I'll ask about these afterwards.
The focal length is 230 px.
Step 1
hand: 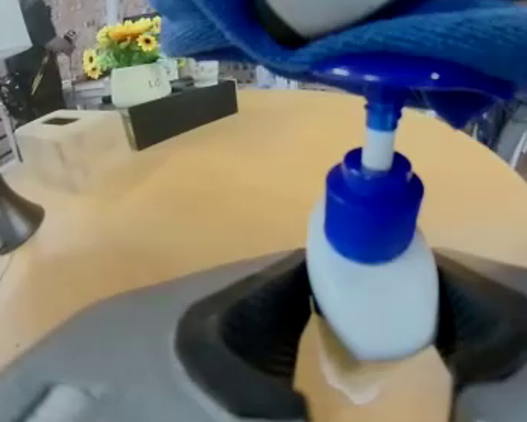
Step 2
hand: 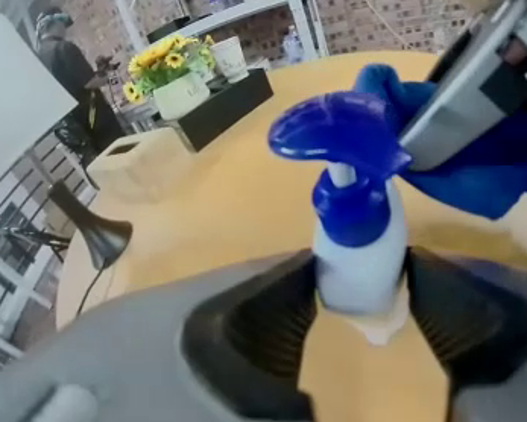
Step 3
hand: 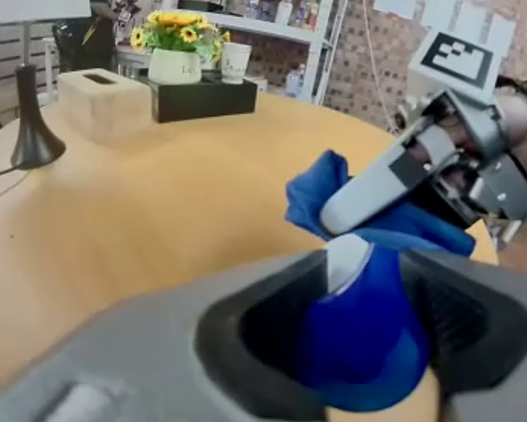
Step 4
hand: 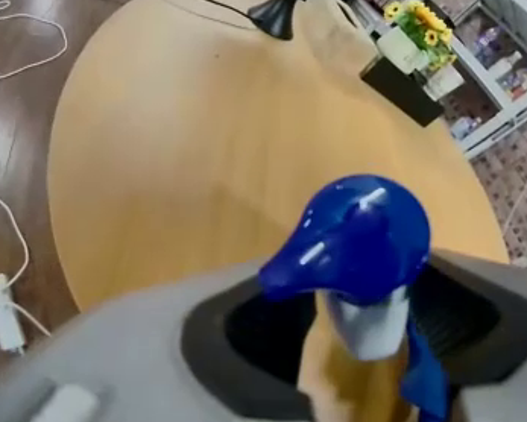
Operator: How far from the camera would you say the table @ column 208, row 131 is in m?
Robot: 0.217m
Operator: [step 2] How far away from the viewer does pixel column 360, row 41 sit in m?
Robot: 1.167m
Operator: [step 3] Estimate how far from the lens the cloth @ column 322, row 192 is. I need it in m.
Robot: 0.158m
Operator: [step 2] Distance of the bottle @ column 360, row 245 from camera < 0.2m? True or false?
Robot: true
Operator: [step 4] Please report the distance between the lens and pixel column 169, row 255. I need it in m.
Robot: 0.170m
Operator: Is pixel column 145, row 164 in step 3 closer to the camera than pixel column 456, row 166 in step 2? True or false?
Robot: false
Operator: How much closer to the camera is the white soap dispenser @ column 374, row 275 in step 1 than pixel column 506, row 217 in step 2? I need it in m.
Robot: 0.079m
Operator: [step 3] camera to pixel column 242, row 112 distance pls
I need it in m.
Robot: 0.578m
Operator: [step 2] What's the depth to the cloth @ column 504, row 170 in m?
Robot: 0.077m
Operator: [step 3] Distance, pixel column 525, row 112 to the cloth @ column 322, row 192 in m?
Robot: 0.164m
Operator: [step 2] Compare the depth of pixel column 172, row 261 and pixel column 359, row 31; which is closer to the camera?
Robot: pixel column 172, row 261
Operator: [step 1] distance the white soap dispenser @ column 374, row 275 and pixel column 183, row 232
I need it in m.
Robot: 0.221m
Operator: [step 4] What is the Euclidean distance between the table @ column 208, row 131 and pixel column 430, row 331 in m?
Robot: 0.219m
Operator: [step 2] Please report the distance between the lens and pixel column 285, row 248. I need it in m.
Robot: 0.249m
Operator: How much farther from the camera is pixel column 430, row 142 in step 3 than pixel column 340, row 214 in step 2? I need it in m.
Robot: 0.032m
